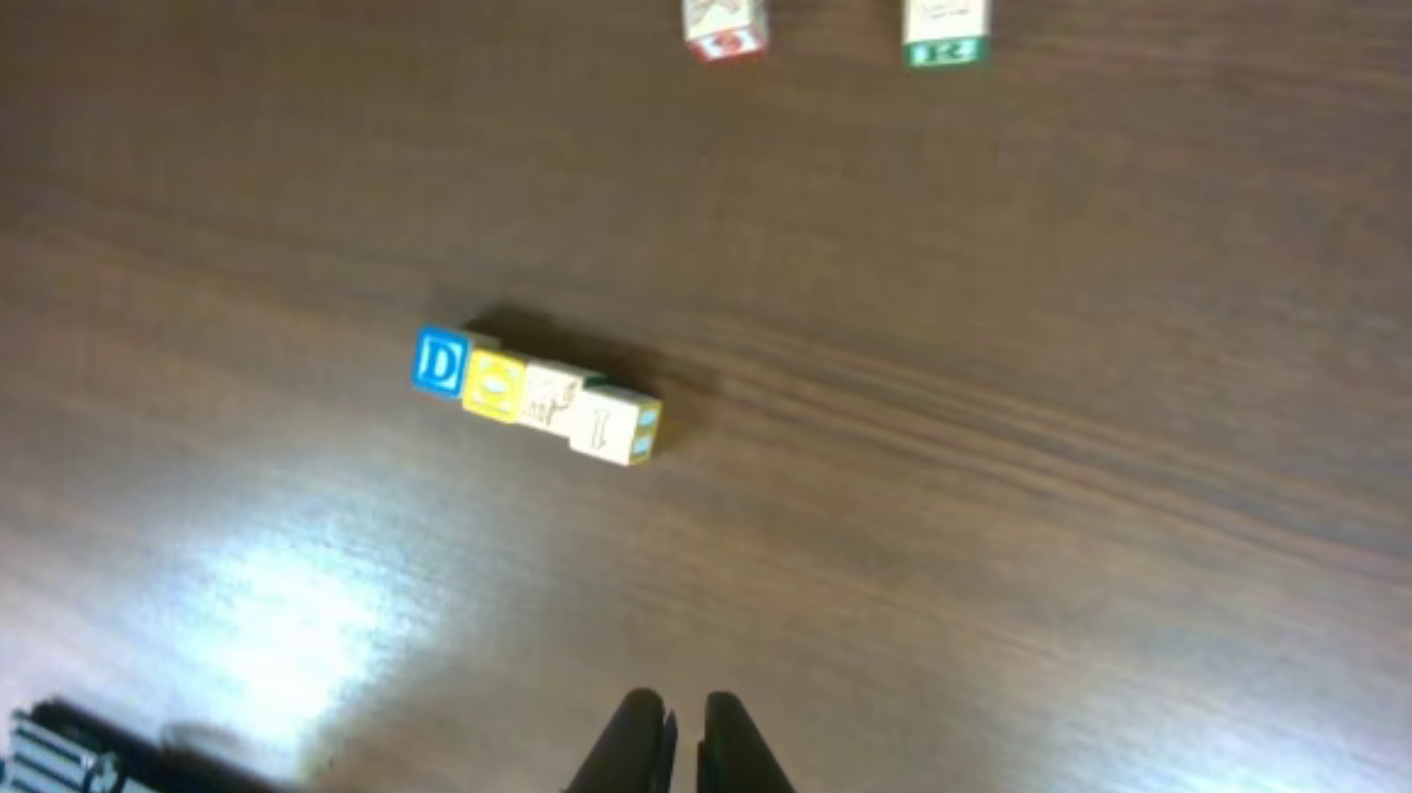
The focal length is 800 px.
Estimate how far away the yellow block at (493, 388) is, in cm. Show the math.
True size ≈ 3.1 cm
Edge pixels: (488, 416), (500, 354)
Size in pixels = sqrt((500 - 488)^2 + (416 - 354)^2) = 63 px
Depth = focal length * true size / size in pixels = 800 * 3.1 / 63 = 39.4 cm
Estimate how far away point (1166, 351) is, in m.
0.322
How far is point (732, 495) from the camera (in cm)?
38.6
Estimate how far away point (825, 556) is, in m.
0.374
